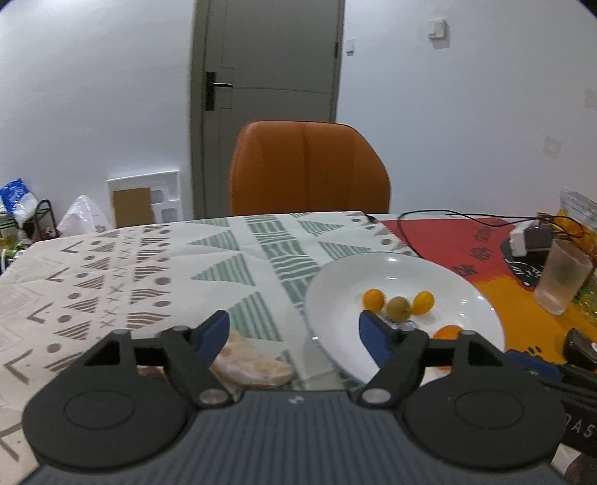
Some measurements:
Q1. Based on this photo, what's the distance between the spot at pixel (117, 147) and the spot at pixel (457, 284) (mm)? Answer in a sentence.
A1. The vector from the spot at pixel (117, 147) to the spot at pixel (457, 284) has a length of 1724 millimeters.

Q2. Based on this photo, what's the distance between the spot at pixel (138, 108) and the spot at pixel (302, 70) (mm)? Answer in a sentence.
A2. The vector from the spot at pixel (138, 108) to the spot at pixel (302, 70) has a length of 995 millimeters.

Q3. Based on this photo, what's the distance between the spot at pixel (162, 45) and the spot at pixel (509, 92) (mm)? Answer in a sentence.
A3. The vector from the spot at pixel (162, 45) to the spot at pixel (509, 92) has a length of 1639 millimeters.

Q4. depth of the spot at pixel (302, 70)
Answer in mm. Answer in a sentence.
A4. Looking through the camera, the spot at pixel (302, 70) is about 1432 millimeters away.

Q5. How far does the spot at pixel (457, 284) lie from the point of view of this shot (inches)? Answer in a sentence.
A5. Measured from the camera, the spot at pixel (457, 284) is 11.4 inches away.

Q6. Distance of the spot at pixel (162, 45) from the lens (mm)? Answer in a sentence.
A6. Seen from the camera, the spot at pixel (162, 45) lies at a depth of 1104 millimeters.

